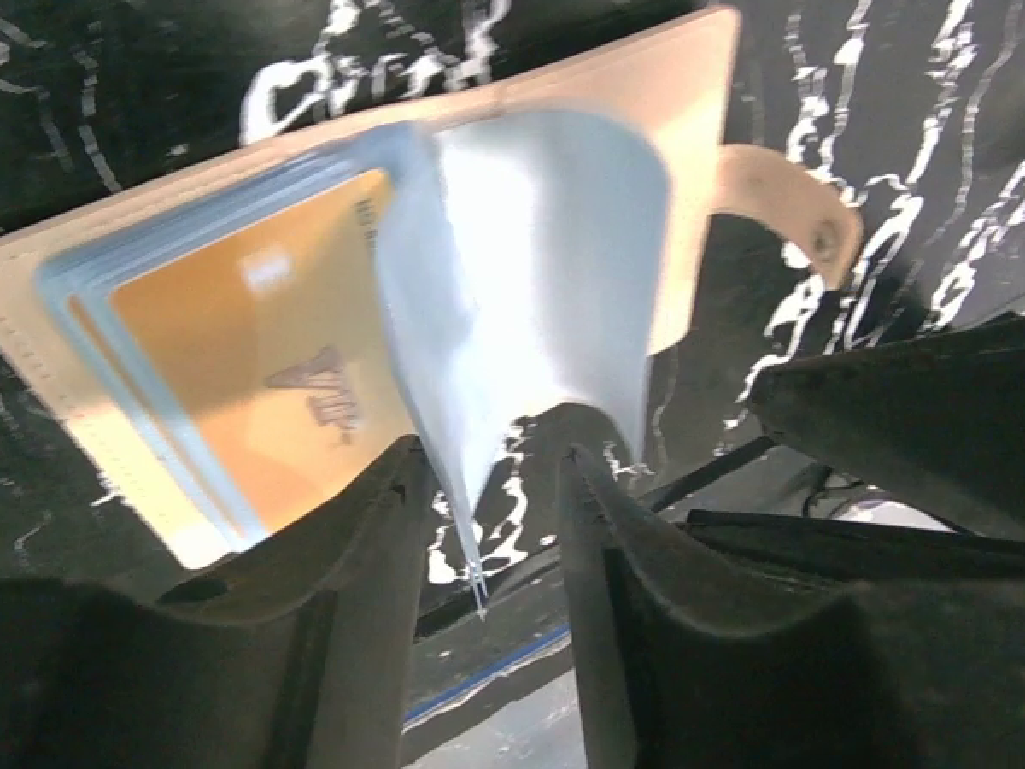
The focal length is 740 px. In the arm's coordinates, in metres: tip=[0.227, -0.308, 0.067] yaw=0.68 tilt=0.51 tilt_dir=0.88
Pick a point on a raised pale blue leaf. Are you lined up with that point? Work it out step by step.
Raised pale blue leaf: at (542, 257)
Where the gripper would land: (422, 357)
Error right in the image ≈ 0.033 m
Error up in the image ≈ 0.013 m
Image right, in the arm's axes = (cos(yaw), sin(yaw)) = (cos(0.68), sin(0.68)) = (0.778, 0.629)
Image up, in the arm's axes = (-sin(yaw), cos(yaw)) = (-0.629, 0.778)
Move = error right × image right + error up × image up = 0.033 × (0.778, 0.629) + 0.013 × (-0.629, 0.778) = (0.017, 0.031) m
Target = tip + move = (0.227, -0.308) + (0.017, 0.031) = (0.244, -0.277) m
Length of the move = √(0.017² + 0.031²) = 0.035 m
Lined up (within 0.02 m)? 0.035 ≥ 0.02, so no
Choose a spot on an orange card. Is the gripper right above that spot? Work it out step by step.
Orange card: at (251, 359)
Where the gripper would land: (422, 357)
Error right in the image ≈ -0.036 m
Error up in the image ≈ 0.014 m
Image right, in the arm's axes = (cos(yaw), sin(yaw)) = (cos(0.68), sin(0.68)) = (0.778, 0.629)
Image up, in the arm's axes = (-sin(yaw), cos(yaw)) = (-0.629, 0.778)
Move = error right × image right + error up × image up = -0.036 × (0.778, 0.629) + 0.014 × (-0.629, 0.778) = (-0.037, -0.012) m
Target = tip + move = (0.227, -0.308) + (-0.037, -0.012) = (0.190, -0.320) m
Length of the move = √((-0.037)² + (-0.012)²) = 0.039 m
Lined up (within 0.02 m)? 0.039 ≥ 0.02, so no
